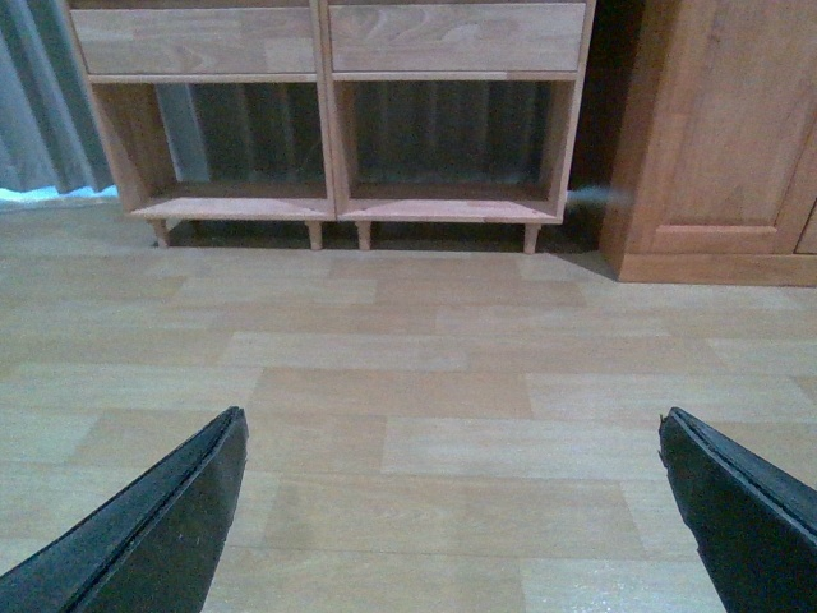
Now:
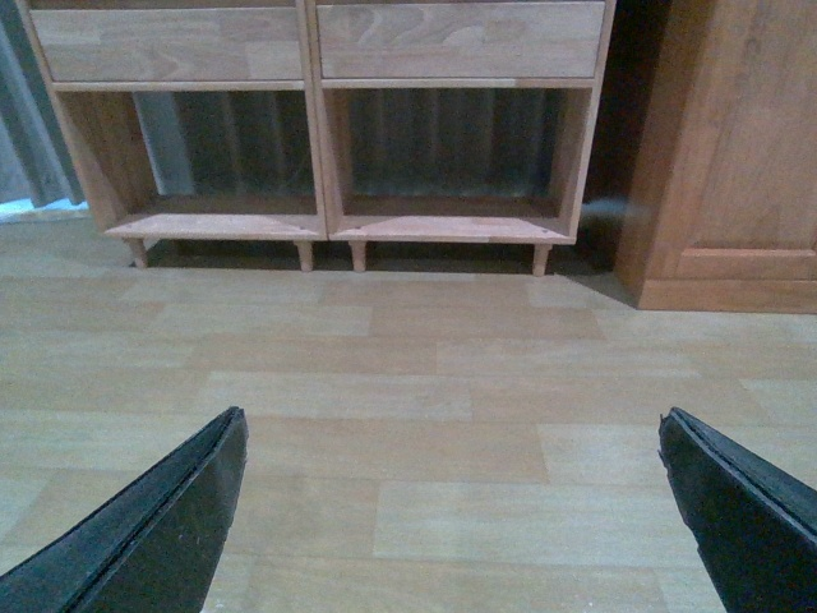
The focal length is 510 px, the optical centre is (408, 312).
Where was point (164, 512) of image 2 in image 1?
on the gripper
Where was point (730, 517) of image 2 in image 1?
on the gripper
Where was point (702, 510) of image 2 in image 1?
on the gripper
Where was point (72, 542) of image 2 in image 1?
on the gripper
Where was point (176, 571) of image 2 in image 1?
on the gripper
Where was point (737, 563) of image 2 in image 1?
on the gripper
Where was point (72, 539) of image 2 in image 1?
on the gripper
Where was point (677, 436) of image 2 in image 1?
on the gripper
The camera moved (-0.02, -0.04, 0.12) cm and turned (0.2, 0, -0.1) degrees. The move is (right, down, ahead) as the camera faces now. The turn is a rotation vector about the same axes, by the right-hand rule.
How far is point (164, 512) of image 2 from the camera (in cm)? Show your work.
In image 1: it moves with the camera, so can't triangulate
Estimated depth ≈ 7.2 cm
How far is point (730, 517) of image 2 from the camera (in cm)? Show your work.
In image 1: it moves with the camera, so can't triangulate
Estimated depth ≈ 8.1 cm
